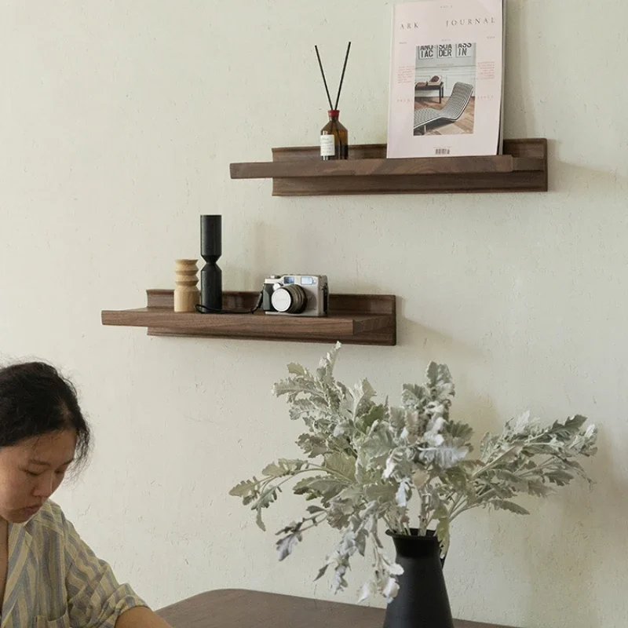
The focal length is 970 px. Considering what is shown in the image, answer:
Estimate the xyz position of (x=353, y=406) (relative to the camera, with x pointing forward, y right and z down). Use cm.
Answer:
(180, 7, 17)

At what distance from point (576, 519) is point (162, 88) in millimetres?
1314

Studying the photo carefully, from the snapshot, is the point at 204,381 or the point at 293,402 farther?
the point at 204,381

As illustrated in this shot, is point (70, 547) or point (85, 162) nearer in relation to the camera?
point (70, 547)

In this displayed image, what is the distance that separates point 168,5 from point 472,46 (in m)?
0.73

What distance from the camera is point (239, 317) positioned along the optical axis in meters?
2.02

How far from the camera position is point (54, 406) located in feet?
5.27

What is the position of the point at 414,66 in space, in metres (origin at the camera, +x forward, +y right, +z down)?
(1.99, 0.21, -0.50)

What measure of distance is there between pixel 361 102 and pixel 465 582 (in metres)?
1.03

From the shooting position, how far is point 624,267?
6.20 ft

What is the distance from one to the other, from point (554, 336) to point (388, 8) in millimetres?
755

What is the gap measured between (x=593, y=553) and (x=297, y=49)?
47.9 inches

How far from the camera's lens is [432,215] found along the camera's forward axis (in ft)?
6.65

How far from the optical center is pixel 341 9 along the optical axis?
6.76 ft

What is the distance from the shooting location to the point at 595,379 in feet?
6.31

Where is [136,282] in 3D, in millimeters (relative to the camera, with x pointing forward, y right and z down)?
(2314, -422, -76)

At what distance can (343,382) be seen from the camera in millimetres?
2117

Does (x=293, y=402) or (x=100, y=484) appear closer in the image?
(x=293, y=402)

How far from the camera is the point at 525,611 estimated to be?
1997 millimetres

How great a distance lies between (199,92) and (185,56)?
0.09 m

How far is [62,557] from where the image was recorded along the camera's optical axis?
70.4 inches
